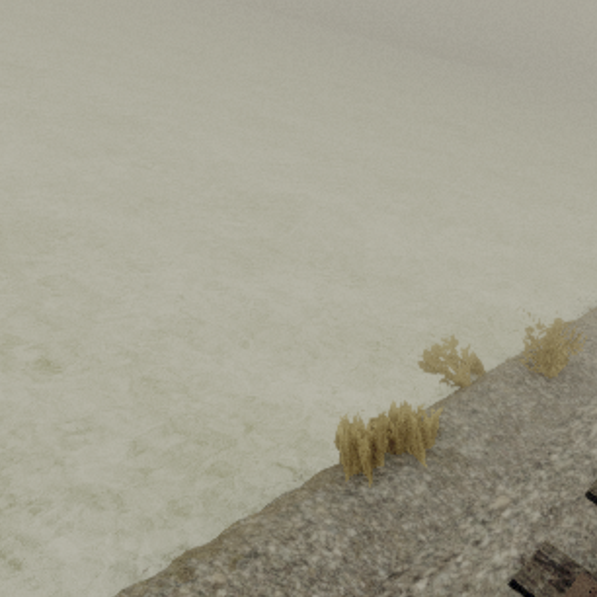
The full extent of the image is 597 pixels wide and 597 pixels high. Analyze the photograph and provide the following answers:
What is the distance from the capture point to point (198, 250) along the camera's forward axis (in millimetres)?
10723

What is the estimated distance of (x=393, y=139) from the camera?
2321cm

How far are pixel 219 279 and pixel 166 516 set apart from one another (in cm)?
494

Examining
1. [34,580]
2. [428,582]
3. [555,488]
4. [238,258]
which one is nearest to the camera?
[428,582]

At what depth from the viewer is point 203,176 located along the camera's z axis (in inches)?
567

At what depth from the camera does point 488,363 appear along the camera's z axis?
909cm

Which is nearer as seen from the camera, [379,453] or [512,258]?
[379,453]

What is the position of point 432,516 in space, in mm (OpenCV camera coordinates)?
(994, 1635, 4723)

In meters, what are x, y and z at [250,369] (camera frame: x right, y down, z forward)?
(-0.62, 0.91, 7.91)

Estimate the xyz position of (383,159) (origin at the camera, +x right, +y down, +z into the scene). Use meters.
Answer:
(2.65, -4.41, 20.07)

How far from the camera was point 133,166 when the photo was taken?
1388cm

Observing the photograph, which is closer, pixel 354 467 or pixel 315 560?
pixel 315 560

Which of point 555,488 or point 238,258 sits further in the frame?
point 238,258

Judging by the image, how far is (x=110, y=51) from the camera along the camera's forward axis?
2501cm

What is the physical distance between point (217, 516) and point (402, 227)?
10.0m

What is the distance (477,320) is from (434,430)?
18.7ft

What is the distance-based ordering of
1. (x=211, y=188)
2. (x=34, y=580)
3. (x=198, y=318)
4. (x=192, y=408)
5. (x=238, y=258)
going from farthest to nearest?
(x=211, y=188) > (x=238, y=258) > (x=198, y=318) > (x=192, y=408) > (x=34, y=580)

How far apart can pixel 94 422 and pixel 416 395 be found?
408 cm

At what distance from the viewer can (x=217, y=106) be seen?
21.3 meters

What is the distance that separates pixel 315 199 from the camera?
1474 centimetres
